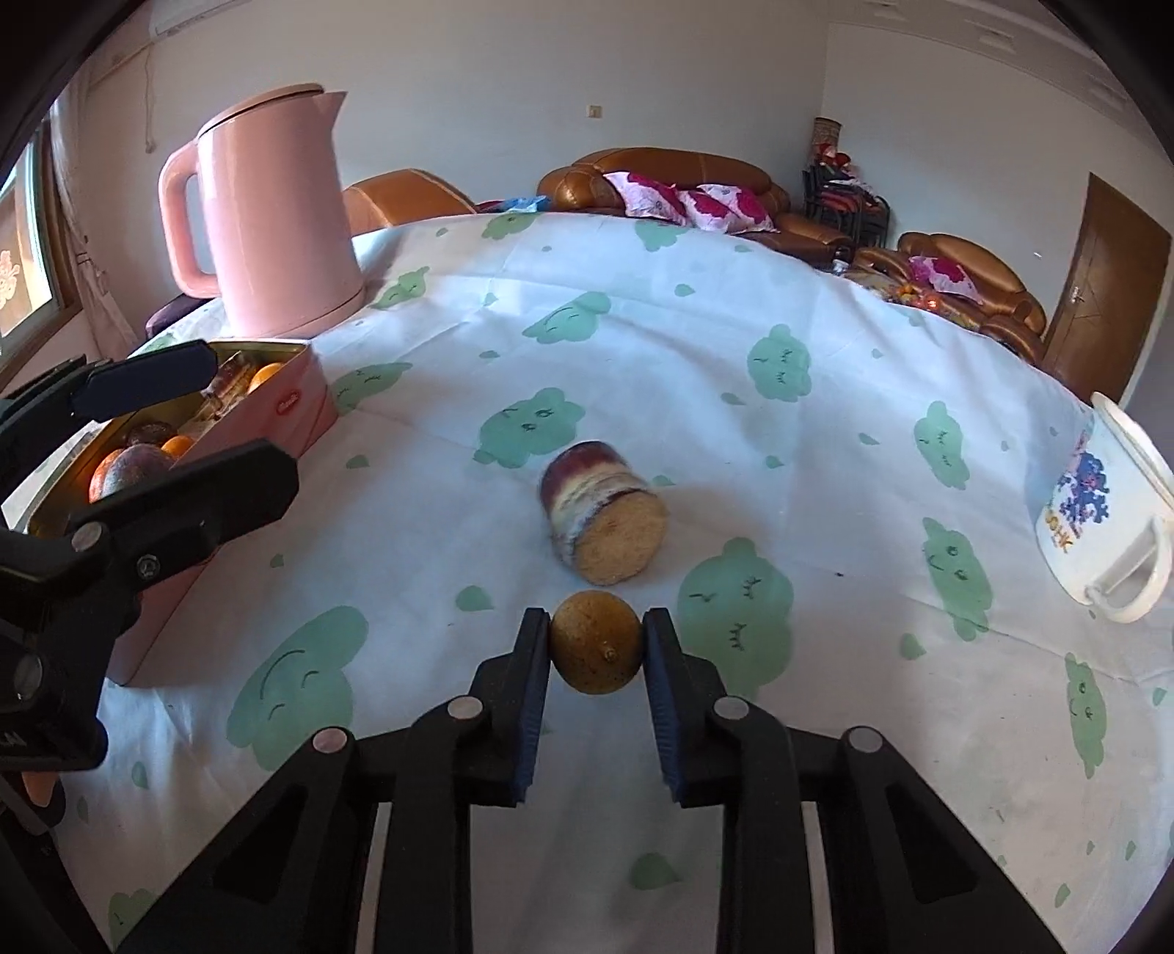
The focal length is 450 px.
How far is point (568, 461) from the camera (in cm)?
15.3
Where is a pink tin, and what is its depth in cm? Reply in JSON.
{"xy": [290, 408], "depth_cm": 18.7}
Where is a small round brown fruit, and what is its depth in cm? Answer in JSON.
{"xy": [596, 652], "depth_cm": 10.5}
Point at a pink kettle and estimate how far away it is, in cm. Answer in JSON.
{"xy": [272, 213], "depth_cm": 22.7}
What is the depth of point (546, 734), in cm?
11.8
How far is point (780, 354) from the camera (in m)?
0.268
